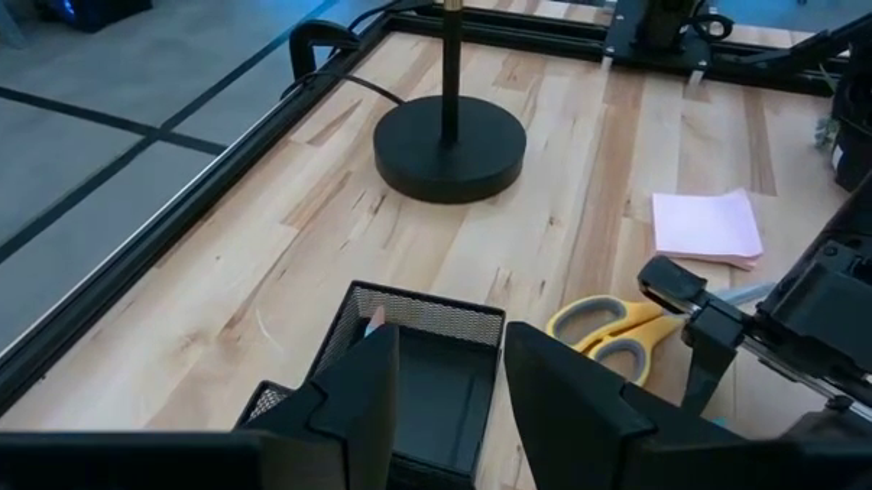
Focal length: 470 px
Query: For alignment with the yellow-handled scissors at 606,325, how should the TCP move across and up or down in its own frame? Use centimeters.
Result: right: 13 / down: 10
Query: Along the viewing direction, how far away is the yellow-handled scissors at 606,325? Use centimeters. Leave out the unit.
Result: 34
